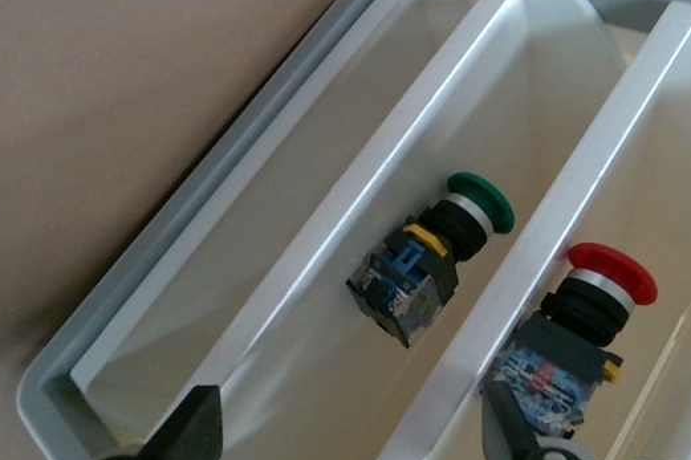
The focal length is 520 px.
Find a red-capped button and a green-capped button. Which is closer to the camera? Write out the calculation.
Red-capped button: at (582, 332), depth ≈ 18.8 cm
Green-capped button: at (429, 259), depth ≈ 21.2 cm
Compare the depths: 18.8 < 21.2
Closer to the camera: red-capped button
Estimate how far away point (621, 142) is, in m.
0.172
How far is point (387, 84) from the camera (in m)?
0.258
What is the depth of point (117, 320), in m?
0.216
